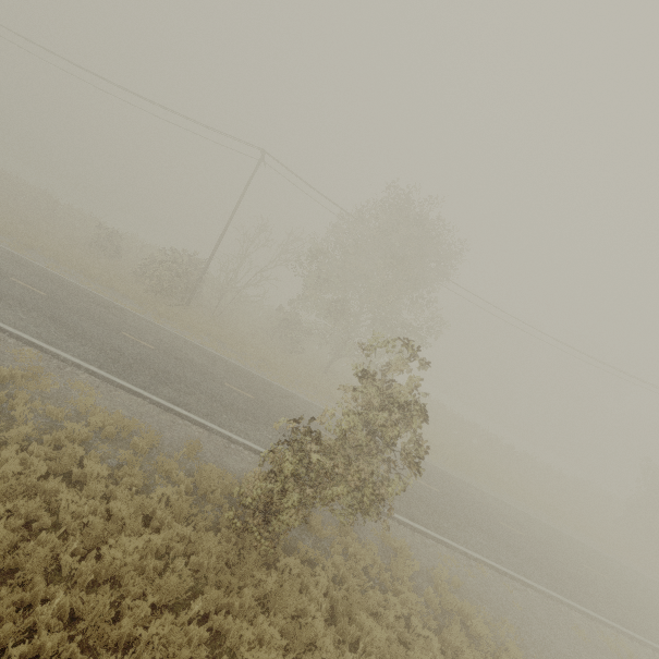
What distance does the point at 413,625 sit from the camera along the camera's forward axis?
9073mm

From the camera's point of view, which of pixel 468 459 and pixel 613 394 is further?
pixel 613 394

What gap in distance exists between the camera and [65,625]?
5.60m

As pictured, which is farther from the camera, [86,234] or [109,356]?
[86,234]

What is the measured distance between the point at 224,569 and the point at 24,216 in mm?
28217

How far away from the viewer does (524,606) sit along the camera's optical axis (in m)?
12.1

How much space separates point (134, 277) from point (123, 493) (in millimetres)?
20865

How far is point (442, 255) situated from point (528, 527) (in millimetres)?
17124

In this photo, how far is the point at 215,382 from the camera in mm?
15489

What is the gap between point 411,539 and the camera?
40.7ft

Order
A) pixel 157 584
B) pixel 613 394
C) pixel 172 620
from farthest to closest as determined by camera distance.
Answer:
1. pixel 613 394
2. pixel 157 584
3. pixel 172 620

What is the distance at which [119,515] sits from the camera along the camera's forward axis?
732 cm

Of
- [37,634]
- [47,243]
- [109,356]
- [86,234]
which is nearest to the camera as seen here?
[37,634]

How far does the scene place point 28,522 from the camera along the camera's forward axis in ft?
22.1

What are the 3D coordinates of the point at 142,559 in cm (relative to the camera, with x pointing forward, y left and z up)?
(685, 368, -452)

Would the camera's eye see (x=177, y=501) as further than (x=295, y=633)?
Yes

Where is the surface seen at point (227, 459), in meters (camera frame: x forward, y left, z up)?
(11.35, 3.33, -4.23)

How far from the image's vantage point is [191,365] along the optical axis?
52.2 feet
